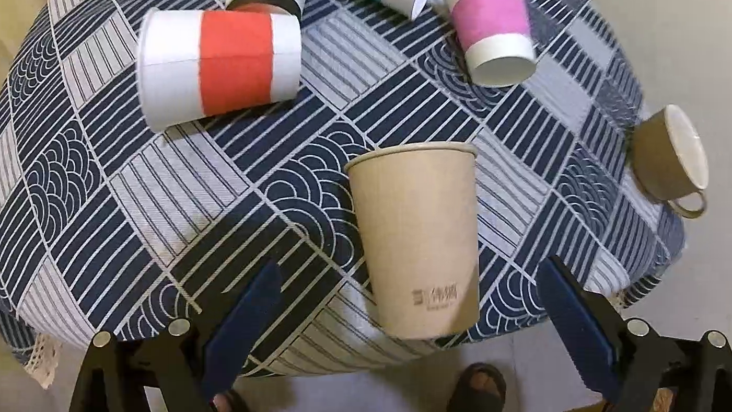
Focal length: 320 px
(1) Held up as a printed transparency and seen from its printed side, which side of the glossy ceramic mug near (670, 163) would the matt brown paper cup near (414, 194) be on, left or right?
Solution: Left
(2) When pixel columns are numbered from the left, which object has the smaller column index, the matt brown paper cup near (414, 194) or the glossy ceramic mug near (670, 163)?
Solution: The matt brown paper cup
